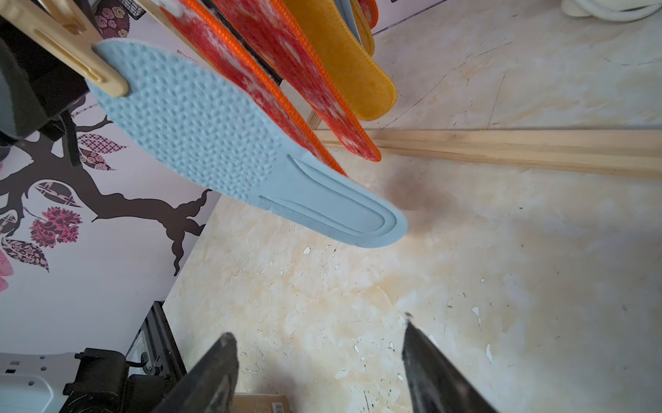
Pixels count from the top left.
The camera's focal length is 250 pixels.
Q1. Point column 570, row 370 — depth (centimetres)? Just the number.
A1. 17

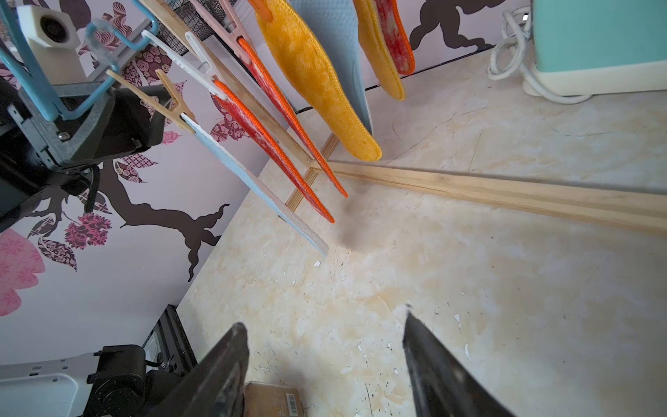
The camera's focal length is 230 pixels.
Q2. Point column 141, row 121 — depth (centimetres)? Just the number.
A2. 28

